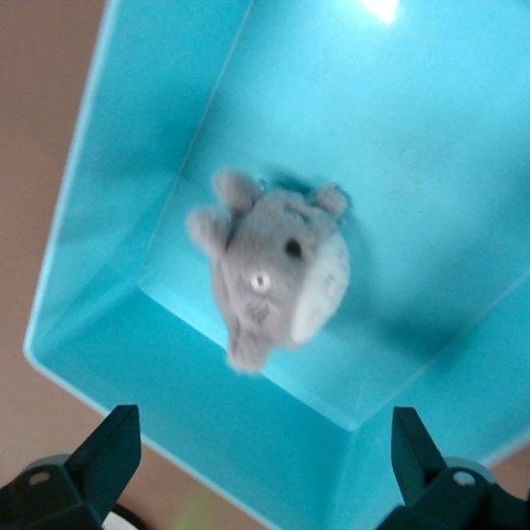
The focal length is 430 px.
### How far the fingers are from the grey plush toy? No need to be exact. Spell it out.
Eight centimetres

